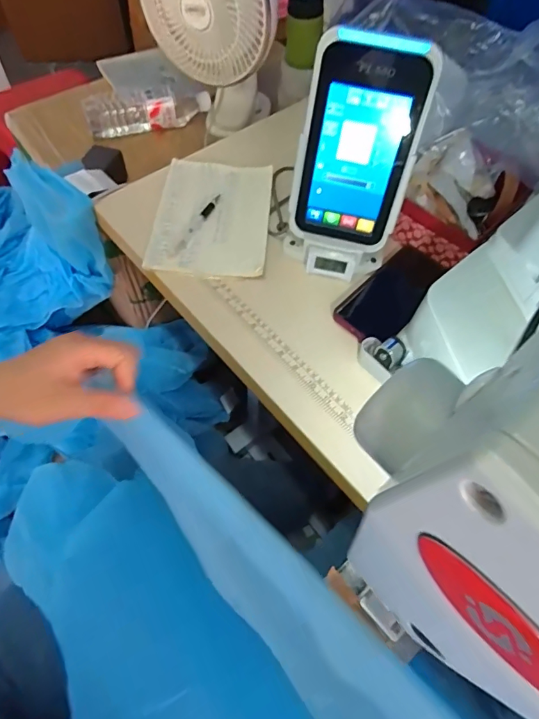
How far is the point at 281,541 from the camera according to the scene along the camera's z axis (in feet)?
1.004

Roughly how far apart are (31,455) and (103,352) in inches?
23.23

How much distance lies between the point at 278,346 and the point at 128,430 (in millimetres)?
239

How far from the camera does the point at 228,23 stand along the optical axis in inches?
25.95

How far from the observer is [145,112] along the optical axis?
82.4 cm

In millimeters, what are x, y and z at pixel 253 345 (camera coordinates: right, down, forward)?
(-23, -19, 628)

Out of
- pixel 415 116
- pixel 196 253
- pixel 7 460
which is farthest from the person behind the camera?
pixel 7 460

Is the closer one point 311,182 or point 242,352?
point 311,182

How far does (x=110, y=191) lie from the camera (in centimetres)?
65.7

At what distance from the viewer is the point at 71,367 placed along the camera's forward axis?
334 millimetres

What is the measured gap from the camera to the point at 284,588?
0.297 m

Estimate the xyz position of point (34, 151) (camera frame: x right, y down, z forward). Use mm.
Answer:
(-455, -401, 866)

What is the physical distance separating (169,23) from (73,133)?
0.273 m

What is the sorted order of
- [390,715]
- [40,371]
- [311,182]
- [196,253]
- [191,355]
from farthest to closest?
[191,355] > [196,253] > [311,182] > [40,371] > [390,715]

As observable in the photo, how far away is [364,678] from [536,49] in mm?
621

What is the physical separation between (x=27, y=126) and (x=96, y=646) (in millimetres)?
888

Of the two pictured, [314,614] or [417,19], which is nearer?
[314,614]

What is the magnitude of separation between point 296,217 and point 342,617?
1.487 feet

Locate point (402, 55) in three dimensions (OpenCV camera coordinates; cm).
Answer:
(13.1, -30.1, 44.4)

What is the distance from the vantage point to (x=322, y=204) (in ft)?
1.841

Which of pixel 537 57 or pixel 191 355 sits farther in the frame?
pixel 191 355

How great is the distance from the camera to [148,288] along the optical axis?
2.834 ft

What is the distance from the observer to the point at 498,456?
0.289 feet
